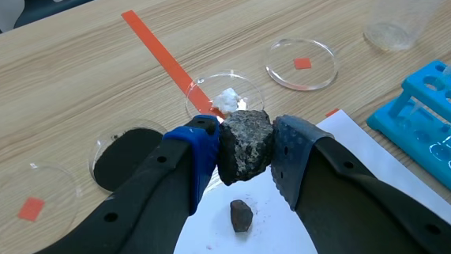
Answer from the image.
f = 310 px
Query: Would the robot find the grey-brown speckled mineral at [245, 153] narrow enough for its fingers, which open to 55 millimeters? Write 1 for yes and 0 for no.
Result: 1
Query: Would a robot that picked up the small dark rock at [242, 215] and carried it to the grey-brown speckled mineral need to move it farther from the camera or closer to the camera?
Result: closer
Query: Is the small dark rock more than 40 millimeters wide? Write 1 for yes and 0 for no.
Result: 0
